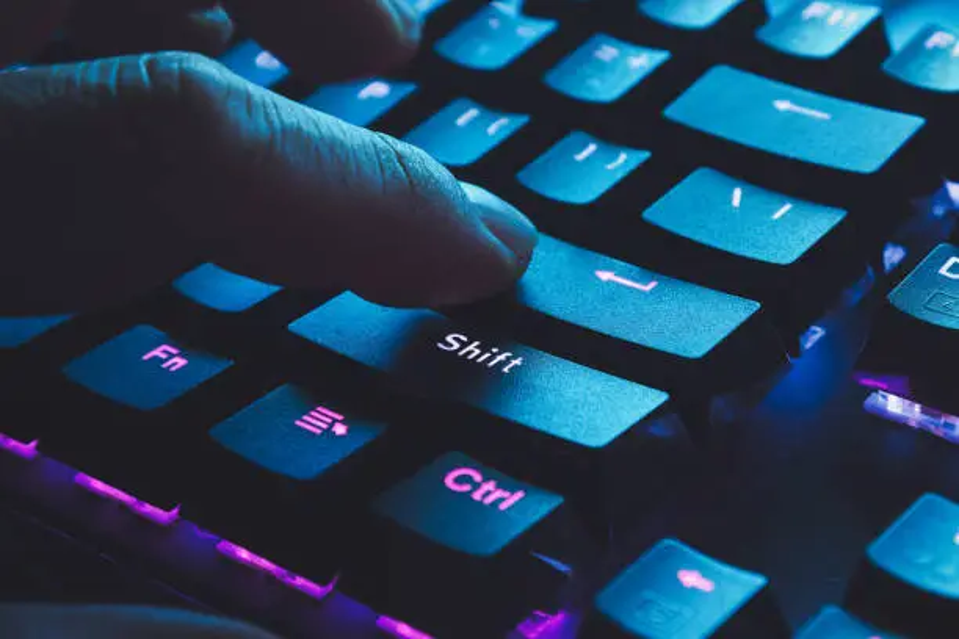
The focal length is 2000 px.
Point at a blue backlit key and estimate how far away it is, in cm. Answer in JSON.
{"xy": [793, 122], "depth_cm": 27.5}
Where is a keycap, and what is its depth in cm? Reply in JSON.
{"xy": [500, 390], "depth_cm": 24.7}
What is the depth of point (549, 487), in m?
0.241
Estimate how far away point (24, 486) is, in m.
0.268
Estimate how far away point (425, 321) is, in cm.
26.2
